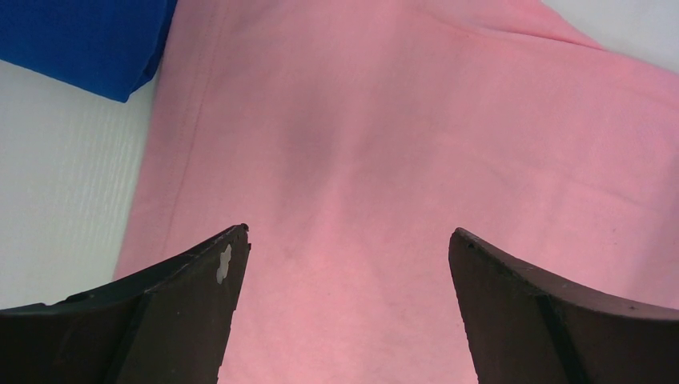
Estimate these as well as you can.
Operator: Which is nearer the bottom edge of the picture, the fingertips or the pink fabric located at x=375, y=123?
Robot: The fingertips are nearer the bottom of the picture than the pink fabric located at x=375, y=123.
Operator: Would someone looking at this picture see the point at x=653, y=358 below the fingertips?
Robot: Yes.
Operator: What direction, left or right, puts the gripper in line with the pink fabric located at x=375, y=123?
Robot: Looks like right.
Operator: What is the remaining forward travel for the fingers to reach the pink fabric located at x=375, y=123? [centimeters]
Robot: Around 9.2 centimeters to go.
